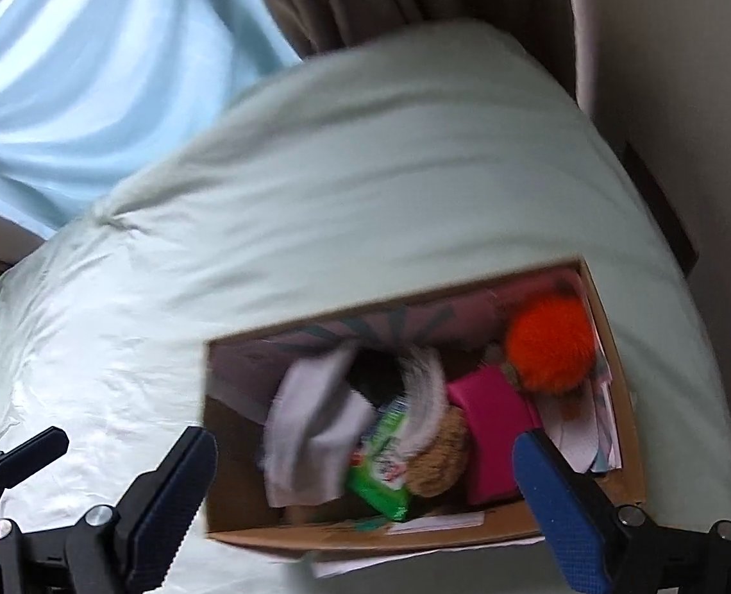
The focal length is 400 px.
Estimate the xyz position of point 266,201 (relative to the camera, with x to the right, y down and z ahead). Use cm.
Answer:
(-13.6, -13.3, 52.4)

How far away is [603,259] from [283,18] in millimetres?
640

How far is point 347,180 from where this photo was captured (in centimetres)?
48.5

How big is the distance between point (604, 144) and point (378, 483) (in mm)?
449

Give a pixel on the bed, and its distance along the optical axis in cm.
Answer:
(361, 175), 48.0 cm

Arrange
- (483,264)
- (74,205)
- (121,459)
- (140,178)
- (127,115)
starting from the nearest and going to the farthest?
(483,264)
(121,459)
(140,178)
(127,115)
(74,205)

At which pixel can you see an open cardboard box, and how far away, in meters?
(426, 535), 0.217 meters

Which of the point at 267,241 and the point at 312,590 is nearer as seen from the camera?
the point at 312,590

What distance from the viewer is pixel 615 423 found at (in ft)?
0.666

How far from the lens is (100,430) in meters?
0.485

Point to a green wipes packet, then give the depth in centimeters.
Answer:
(379, 471), 27.0 centimeters

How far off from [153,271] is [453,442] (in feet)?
1.757

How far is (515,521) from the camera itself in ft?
0.671

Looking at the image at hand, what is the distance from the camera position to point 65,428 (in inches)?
20.36

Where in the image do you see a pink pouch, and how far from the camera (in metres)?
[492, 428], 0.265 metres

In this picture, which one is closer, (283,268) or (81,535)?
(81,535)

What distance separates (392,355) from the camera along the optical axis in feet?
1.151

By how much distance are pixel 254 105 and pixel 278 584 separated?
26.64 inches

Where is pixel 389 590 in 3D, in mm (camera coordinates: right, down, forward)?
(23, 267, 287)

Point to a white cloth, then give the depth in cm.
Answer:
(310, 433), 28.0 cm

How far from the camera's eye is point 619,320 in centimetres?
30.4

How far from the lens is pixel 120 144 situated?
0.891 metres

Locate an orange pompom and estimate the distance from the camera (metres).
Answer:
(550, 342), 0.257 metres
